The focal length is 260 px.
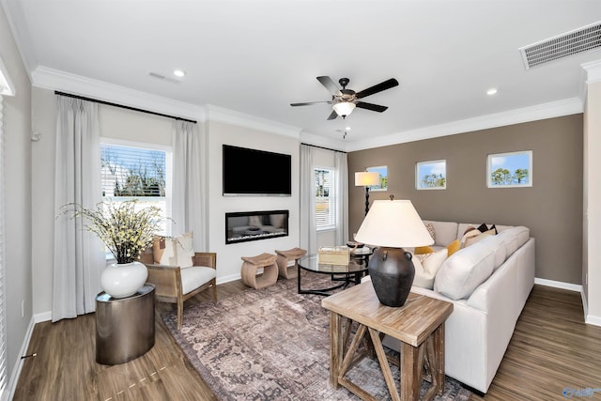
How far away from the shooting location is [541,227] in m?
4.02

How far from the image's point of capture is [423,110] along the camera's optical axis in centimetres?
415

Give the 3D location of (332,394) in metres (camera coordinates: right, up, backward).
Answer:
(0.22, -1.33, -1.76)

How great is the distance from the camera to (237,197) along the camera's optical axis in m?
4.38

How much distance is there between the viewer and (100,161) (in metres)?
3.13

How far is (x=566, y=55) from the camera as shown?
258 cm

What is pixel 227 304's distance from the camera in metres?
3.27

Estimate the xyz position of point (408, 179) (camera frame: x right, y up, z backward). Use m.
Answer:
(2.31, 0.44, -5.50)

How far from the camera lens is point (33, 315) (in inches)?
108

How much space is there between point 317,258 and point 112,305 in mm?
2317

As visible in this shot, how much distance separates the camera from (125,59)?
266 centimetres

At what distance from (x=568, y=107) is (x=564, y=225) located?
1727mm

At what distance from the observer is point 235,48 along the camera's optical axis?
2.46m

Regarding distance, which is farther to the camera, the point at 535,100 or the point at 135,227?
the point at 535,100

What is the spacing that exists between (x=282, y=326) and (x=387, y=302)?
4.68 ft

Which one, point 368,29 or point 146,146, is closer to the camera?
point 368,29

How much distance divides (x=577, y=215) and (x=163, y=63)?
5.79m

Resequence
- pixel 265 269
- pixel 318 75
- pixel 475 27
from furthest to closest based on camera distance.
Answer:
pixel 265 269
pixel 318 75
pixel 475 27

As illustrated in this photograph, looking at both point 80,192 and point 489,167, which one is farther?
point 489,167

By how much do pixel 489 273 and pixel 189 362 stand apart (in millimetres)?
2526

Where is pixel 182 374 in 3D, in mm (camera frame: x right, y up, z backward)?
(-915, -1349, -2006)

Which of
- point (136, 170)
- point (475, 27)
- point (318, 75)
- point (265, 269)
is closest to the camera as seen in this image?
point (475, 27)

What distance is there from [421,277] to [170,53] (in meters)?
3.08
